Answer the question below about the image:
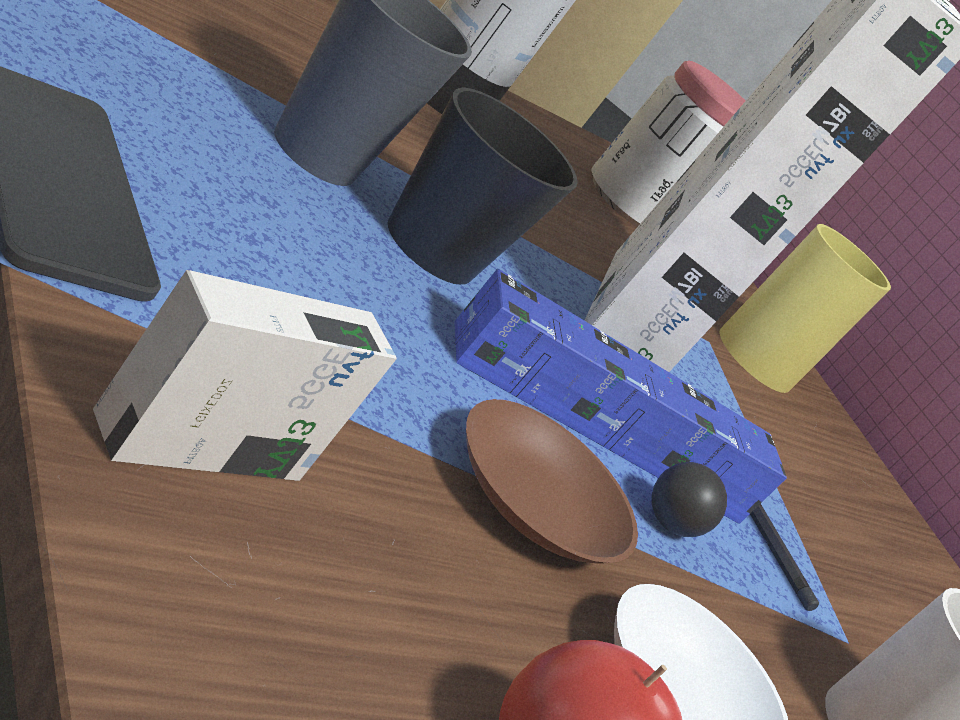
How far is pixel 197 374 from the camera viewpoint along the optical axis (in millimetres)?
464

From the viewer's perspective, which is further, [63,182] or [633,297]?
[633,297]

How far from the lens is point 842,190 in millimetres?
1132

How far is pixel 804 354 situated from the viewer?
96.3 centimetres

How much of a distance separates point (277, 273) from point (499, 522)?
0.545ft

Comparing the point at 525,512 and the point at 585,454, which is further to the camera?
the point at 585,454

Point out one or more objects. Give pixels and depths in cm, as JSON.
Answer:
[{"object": "jar", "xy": [663, 140], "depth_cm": 102.9}]

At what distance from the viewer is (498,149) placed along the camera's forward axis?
793 millimetres

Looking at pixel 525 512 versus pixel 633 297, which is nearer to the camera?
pixel 525 512

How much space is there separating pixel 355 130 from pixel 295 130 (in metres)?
0.04

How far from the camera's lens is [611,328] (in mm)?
792

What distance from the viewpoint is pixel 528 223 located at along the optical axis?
74.9cm

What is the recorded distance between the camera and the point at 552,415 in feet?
2.36

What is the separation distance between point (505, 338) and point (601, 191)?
402mm

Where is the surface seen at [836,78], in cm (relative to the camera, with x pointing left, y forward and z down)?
(-19.2, 71.1, -15.1)

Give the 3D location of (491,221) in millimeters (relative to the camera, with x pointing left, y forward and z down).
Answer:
(-6, 736, -77)

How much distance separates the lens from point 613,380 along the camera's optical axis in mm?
709

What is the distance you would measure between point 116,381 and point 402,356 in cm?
20.8
